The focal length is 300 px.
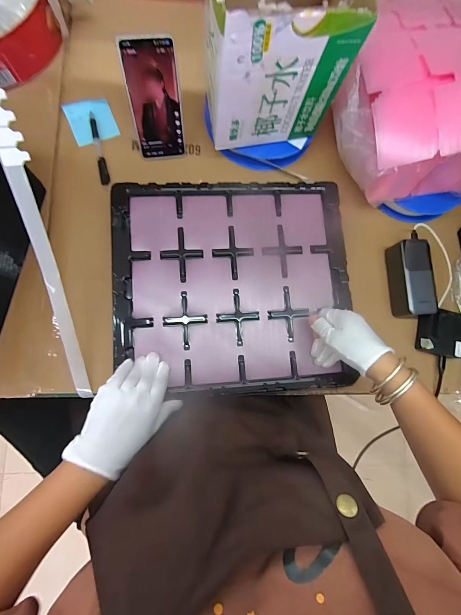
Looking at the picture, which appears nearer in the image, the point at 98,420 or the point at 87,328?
the point at 98,420

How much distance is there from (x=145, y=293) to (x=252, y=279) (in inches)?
6.71

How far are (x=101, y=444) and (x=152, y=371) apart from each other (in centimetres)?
11.2

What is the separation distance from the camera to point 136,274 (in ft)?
1.510

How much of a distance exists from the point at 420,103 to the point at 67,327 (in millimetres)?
583

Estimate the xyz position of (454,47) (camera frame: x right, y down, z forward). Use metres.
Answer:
(0.308, -0.359, 0.411)

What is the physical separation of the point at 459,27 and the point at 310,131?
23.8 cm

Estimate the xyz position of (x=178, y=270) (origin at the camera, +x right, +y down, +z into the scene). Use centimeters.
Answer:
(-8.2, -5.8, 46.9)

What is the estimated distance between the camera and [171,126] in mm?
493

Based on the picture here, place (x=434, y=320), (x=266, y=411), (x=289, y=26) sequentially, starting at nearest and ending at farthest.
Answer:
(x=289, y=26), (x=266, y=411), (x=434, y=320)

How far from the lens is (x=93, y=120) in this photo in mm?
527

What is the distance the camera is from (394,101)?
0.407 m

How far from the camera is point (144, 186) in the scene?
1.543 feet

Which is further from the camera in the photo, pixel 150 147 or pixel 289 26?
pixel 150 147

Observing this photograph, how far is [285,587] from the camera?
212 millimetres

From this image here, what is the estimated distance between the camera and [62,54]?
540 millimetres

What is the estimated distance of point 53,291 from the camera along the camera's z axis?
1.372 ft

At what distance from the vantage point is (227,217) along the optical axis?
1.601ft

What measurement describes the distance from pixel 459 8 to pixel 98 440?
791 millimetres

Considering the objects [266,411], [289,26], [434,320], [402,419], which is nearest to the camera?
[289,26]

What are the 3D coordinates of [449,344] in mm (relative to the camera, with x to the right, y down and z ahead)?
(382, 64, 520)

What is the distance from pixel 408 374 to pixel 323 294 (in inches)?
6.73

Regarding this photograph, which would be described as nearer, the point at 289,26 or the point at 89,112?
the point at 289,26
